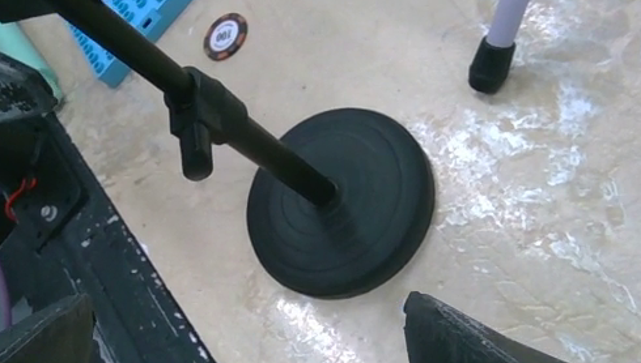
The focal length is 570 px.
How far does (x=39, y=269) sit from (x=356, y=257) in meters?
0.29

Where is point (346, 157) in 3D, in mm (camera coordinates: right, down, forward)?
(14, -13, 336)

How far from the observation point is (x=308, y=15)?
41.2cm

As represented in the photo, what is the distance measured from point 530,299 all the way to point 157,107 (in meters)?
0.31

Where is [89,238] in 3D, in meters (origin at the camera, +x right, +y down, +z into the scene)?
(-0.184, 0.045, 0.432)

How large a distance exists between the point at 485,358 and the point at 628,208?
20.2 centimetres

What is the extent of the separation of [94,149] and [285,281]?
24.4 centimetres

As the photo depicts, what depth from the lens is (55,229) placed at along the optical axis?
44.7cm

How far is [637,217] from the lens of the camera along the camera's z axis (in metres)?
0.27

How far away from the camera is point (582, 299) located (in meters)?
0.27

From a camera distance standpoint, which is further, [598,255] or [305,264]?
[305,264]

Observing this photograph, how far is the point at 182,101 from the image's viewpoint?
0.699 ft

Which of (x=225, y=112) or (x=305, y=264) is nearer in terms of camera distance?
(x=225, y=112)

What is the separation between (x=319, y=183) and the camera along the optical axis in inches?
12.27

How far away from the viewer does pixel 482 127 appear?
12.61 inches

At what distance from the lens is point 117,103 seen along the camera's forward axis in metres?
0.48

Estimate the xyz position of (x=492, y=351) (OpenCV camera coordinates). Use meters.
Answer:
(0.031, 0.031, 0.106)

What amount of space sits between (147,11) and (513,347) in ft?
1.46

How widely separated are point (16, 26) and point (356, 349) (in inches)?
19.79

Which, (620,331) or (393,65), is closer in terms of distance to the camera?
(620,331)

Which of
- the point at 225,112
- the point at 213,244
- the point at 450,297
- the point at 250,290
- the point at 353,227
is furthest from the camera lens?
the point at 213,244

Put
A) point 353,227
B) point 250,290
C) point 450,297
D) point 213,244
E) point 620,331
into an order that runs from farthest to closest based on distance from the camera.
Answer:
point 213,244, point 250,290, point 353,227, point 450,297, point 620,331

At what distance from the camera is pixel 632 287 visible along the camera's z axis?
26.0 cm
